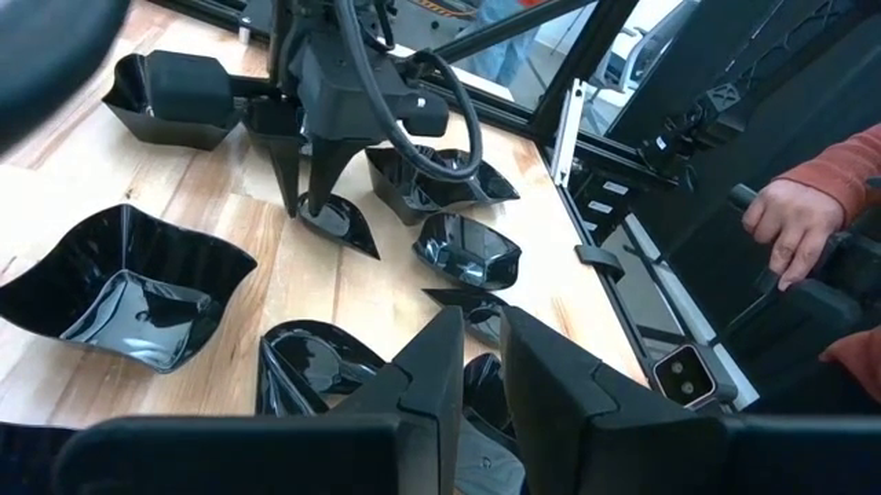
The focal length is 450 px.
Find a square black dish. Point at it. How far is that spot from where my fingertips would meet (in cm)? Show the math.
Where the fingertips would meet: pixel (484, 329), depth ≈ 11.0 cm
Square black dish: pixel (127, 290), depth ≈ 25.3 cm
Forward = object depth - fingertip depth = 25.3 - 11.0 = 14.3 cm
Right of the fingertips ≈ -19.2 cm
Down from the fingertips ≈ 0.3 cm
Total distance = √(forward² + right² + down²) = √(14.3² + (-19.2)² + 0.3²) = 23.9 cm
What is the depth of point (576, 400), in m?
0.06
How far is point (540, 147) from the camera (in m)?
0.68
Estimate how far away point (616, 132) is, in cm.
279.0
